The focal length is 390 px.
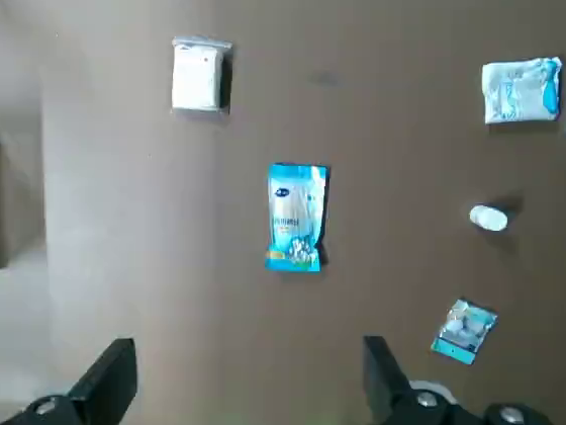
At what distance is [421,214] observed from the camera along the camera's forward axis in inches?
25.18

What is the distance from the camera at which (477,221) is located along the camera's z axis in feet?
2.007

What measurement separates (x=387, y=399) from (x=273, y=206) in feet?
1.755

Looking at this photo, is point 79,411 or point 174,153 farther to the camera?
point 174,153

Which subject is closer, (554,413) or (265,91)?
(265,91)

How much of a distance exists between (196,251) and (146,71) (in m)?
0.306

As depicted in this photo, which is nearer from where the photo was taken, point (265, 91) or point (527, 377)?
point (265, 91)

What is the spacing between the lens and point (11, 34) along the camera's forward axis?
24.33 inches

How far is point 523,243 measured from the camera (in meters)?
0.641

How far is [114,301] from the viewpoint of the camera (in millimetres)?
686

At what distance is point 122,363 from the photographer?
12.7cm

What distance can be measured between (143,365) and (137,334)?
6.0 centimetres

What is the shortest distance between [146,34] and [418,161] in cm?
48.0

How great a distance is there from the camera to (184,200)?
2.138 feet

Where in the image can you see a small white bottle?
(488, 218)

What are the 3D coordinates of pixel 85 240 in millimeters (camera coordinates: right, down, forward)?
(-343, 48, 670)

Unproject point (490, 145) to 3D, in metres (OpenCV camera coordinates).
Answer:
(0.327, -0.106, 0.618)

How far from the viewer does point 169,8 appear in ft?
1.976
